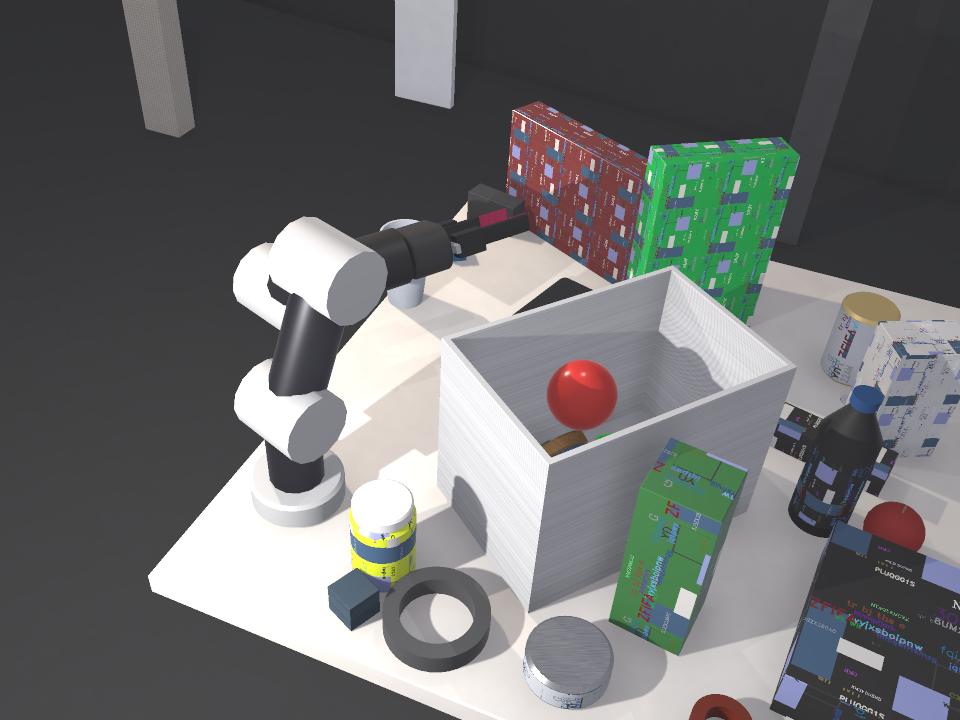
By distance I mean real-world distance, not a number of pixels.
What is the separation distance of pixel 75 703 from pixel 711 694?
129.9 cm

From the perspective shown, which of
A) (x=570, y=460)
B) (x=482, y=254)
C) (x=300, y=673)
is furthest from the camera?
(x=300, y=673)

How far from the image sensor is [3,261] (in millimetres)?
2761

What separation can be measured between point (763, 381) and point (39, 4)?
4341mm

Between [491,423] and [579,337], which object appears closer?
[491,423]

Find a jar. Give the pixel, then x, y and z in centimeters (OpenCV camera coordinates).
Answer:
[383, 532], at (-9.4, 16.8, 92.7)

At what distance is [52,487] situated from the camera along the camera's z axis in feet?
6.944

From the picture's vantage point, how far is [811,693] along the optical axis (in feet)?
2.851

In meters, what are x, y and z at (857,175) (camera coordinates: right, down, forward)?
(1.363, -0.666, 3.442)

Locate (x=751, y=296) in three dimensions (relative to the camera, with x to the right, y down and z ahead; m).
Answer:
(0.380, -0.089, 1.334)

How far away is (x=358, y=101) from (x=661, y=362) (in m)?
2.815

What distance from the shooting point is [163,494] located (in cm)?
211.8

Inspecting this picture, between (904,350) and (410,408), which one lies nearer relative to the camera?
(904,350)

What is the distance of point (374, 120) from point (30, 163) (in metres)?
1.198

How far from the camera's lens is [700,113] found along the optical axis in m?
3.618

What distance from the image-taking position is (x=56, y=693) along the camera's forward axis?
1741 mm

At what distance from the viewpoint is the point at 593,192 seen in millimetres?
1393

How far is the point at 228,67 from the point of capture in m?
3.870
